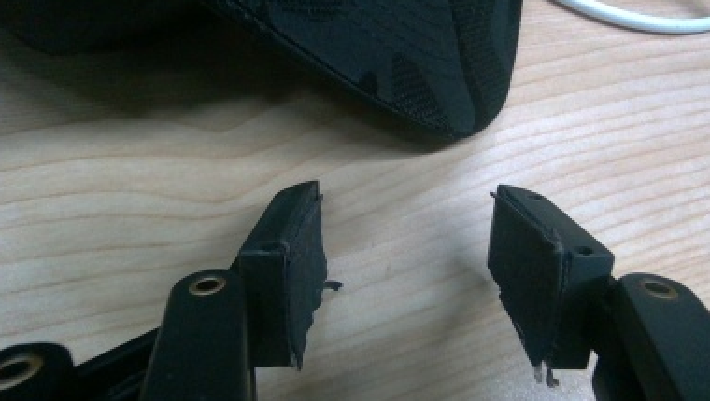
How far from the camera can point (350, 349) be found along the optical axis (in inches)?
3.88

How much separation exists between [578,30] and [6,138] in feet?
0.665

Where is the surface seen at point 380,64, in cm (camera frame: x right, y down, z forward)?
(0.6, -3.4, 10.1)

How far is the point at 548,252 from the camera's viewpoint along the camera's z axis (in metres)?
0.073

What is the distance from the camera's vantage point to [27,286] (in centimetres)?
10.1

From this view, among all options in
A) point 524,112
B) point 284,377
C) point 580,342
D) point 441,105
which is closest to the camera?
point 580,342

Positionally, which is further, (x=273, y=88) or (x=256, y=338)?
(x=273, y=88)

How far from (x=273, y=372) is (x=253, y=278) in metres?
0.037

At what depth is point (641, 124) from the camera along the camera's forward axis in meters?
0.140

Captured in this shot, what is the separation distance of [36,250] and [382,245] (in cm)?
8.9

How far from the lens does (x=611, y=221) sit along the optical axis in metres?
0.121

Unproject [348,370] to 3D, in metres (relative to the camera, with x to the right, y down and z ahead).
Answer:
(-0.001, 0.041, 0.096)

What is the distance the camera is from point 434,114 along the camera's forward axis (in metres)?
0.115

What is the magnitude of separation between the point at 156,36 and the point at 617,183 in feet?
0.535

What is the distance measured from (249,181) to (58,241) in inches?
1.97

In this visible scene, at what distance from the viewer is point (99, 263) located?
10.5cm

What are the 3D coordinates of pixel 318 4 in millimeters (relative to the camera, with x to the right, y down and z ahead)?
(-8, -42, 88)

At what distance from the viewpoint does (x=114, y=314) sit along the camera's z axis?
0.099m

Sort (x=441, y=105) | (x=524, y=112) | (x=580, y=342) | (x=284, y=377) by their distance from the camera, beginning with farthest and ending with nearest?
(x=524, y=112), (x=441, y=105), (x=284, y=377), (x=580, y=342)

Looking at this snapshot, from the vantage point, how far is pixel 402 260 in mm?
110

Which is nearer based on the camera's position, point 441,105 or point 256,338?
point 256,338

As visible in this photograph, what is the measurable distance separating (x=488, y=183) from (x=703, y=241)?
0.224ft

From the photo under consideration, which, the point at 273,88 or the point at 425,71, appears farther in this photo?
the point at 273,88
